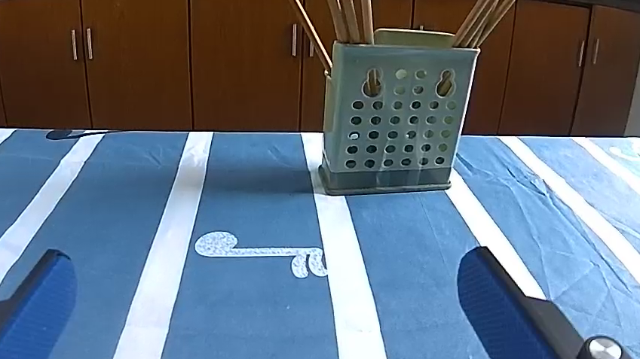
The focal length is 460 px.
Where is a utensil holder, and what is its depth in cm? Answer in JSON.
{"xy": [398, 92], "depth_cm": 38.3}
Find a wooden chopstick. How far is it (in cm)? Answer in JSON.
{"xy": [368, 31], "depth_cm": 35.1}
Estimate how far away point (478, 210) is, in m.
0.391
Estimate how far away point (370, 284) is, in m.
0.303
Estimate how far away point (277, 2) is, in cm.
145.5
